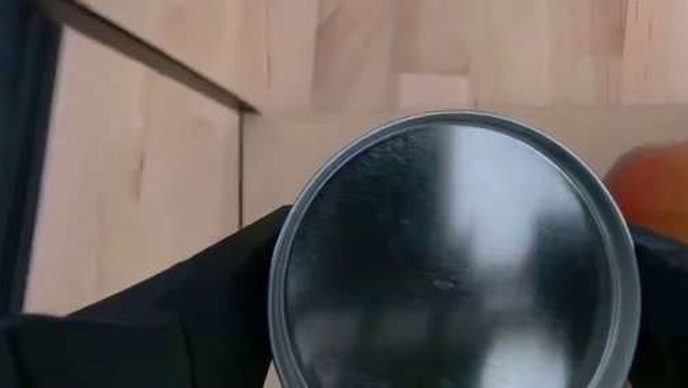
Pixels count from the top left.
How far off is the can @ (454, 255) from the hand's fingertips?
About 2.5 cm
